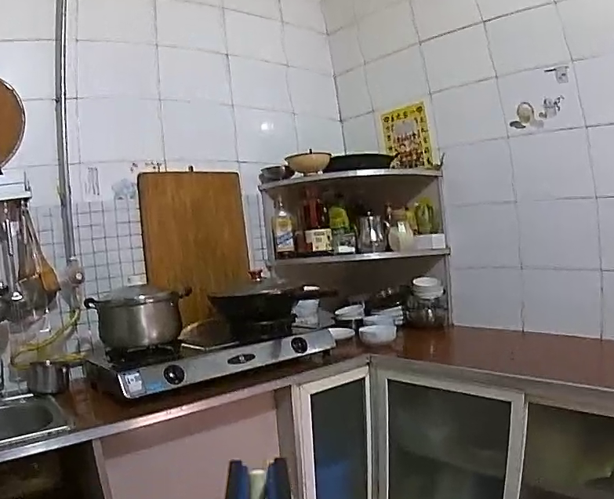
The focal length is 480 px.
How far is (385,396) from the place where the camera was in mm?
1506

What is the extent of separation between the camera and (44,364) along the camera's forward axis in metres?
1.282

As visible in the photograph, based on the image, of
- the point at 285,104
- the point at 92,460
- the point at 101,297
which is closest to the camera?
the point at 92,460

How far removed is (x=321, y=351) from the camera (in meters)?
1.537

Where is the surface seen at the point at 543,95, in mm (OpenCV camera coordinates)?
(876, -607, 1592)

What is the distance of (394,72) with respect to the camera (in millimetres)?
2111

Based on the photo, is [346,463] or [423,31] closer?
[346,463]

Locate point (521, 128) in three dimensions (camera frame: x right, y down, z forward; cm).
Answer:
(81.0, -48.8, 168.0)

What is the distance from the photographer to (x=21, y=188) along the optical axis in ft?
4.406

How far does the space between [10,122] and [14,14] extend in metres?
0.460

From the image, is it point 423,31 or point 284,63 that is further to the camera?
point 284,63

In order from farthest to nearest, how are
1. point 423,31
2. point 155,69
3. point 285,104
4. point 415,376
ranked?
point 285,104 > point 423,31 > point 155,69 > point 415,376

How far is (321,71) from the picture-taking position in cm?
234.3

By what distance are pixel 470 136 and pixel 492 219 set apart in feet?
1.127

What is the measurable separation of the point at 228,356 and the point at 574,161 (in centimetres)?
135.5

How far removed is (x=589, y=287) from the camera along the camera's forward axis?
4.945 ft

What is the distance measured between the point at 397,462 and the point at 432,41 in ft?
5.567

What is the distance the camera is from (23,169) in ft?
4.617

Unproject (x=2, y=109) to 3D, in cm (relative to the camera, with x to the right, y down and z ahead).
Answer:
(-98.5, -52.4, 134.9)

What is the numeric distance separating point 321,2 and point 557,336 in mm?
1991

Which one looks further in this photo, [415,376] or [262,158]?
[262,158]

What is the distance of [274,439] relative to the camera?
1352 mm

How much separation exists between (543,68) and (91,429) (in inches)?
73.42
